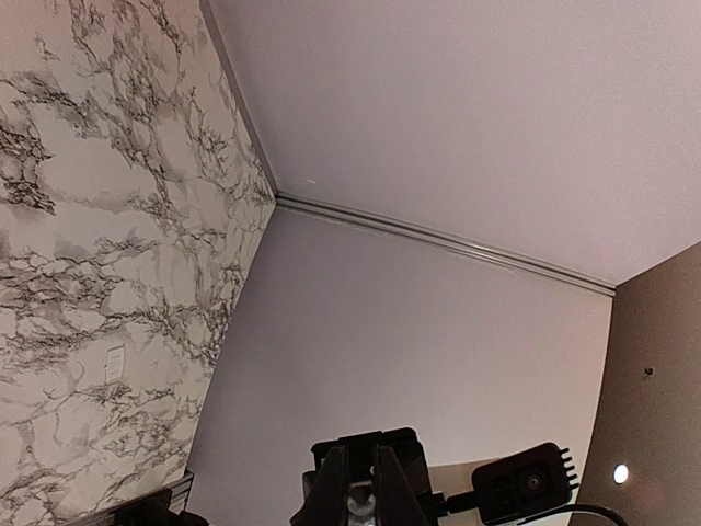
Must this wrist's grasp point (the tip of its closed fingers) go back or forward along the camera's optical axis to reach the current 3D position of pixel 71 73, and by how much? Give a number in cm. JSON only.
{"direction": "forward", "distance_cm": 14.5}

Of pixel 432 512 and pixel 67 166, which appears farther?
pixel 67 166

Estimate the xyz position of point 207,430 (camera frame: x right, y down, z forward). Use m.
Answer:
(-0.349, 0.371, 0.762)

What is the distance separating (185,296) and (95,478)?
33.5 cm

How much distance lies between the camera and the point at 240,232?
0.740m

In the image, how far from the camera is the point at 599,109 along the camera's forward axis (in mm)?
409

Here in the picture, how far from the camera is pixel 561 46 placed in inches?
13.69

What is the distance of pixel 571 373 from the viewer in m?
0.803

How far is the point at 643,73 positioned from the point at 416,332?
0.689 meters

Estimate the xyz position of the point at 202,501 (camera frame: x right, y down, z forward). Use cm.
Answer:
(-37.0, 54.9, 71.3)

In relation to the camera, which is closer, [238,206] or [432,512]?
[432,512]

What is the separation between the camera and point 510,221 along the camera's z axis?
0.761 metres

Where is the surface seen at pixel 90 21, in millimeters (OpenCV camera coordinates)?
(-252, -235, 230)

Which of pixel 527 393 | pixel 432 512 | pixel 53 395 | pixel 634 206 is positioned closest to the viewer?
pixel 432 512

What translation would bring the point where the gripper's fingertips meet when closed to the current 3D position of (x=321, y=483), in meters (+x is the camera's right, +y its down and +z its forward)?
(-0.009, -0.006, -0.020)

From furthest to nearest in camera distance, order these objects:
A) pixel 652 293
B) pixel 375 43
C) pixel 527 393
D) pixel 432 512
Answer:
pixel 652 293 > pixel 527 393 > pixel 375 43 > pixel 432 512

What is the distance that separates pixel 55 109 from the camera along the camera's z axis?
23.6cm

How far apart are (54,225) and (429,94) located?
51.1 centimetres

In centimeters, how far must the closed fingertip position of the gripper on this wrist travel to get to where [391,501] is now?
2.9

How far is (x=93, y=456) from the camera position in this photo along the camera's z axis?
383mm

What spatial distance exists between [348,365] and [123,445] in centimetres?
50.6

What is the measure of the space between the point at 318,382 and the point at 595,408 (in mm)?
706

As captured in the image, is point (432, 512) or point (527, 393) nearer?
point (432, 512)

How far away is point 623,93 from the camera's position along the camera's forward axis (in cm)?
36.7

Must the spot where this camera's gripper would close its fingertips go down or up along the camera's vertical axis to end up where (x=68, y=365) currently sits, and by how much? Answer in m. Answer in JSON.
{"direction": "down", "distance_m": 0.056}

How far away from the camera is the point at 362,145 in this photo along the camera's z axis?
663 mm

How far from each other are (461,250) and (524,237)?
0.537ft
